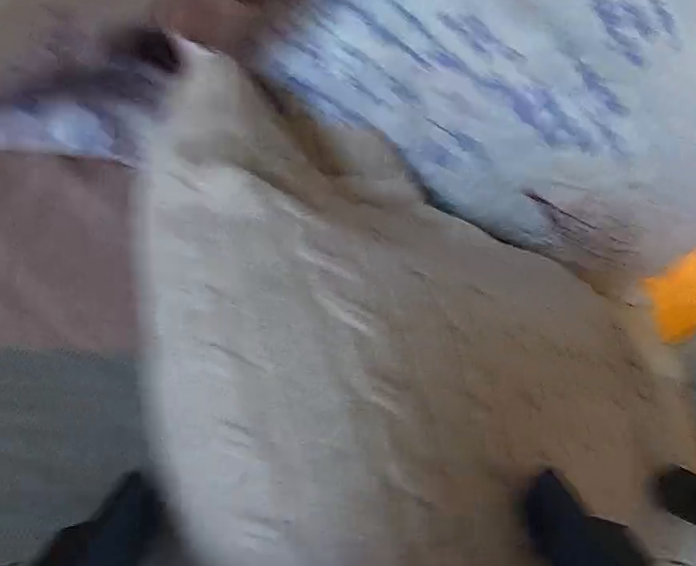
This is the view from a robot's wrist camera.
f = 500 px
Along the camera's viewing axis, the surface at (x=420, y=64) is 0.153 metres out.
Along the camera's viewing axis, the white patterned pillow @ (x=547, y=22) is 0.146 metres out.
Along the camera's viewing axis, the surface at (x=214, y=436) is 0.093 metres out.
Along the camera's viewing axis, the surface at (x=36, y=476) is 0.086 metres out.
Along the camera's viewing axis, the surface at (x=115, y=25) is 0.113 metres out.
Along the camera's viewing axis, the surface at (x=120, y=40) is 0.120 metres out.
